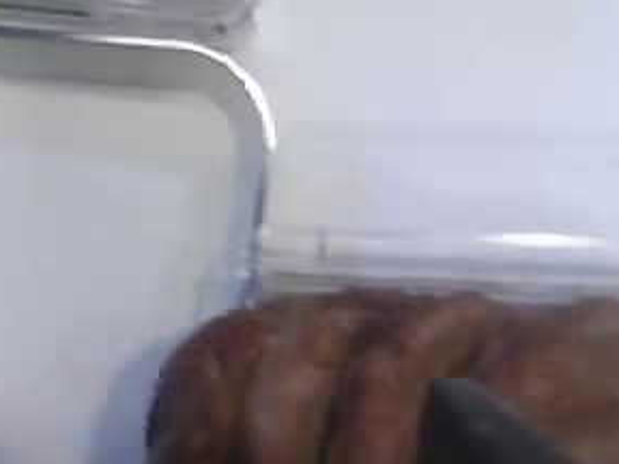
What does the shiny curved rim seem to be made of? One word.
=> Metal
Depth reading at the surface at (211, 441) in cm? Digits only.
=> 22.9
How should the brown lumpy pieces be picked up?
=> Grip one piece at a time with light pressure so it isn't squashed or torn.
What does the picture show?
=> A blurry close-up shows brown, lumpy pieces that look like cooked meat, next to a tray with a shiny rim, with a dark tip at the bottom.
